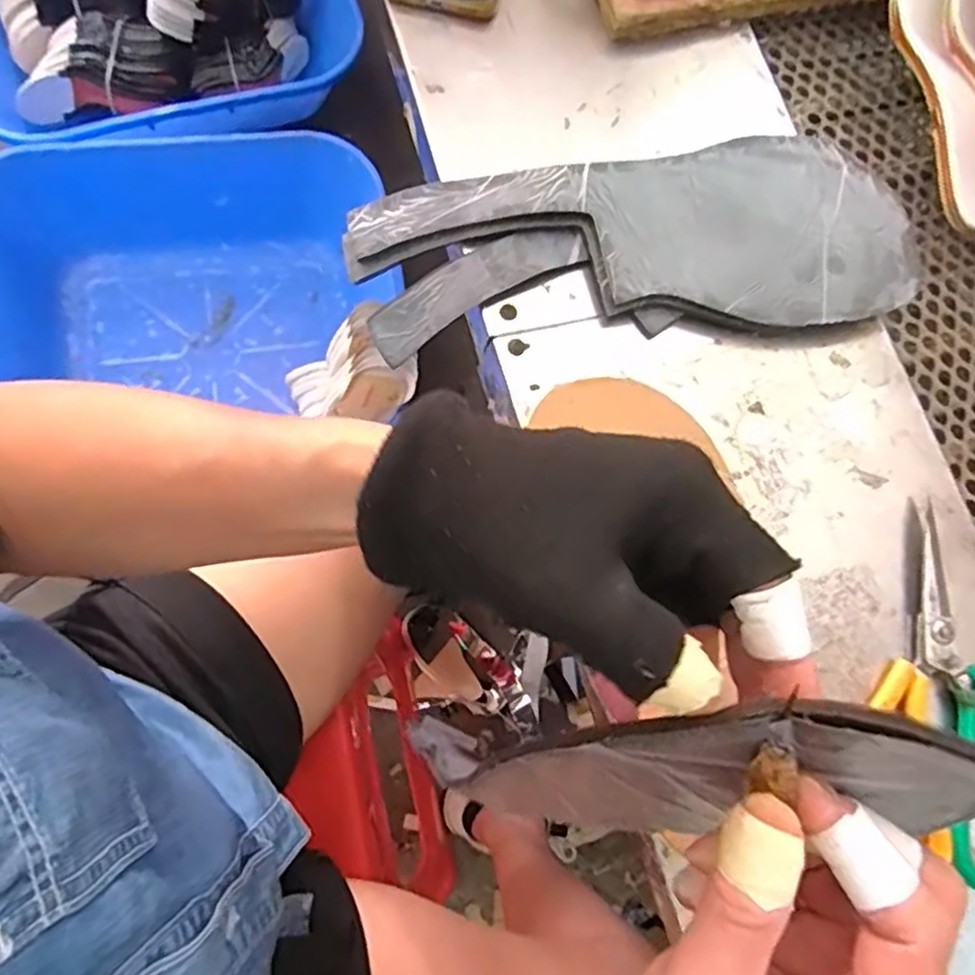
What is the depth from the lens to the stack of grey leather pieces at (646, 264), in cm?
41.1
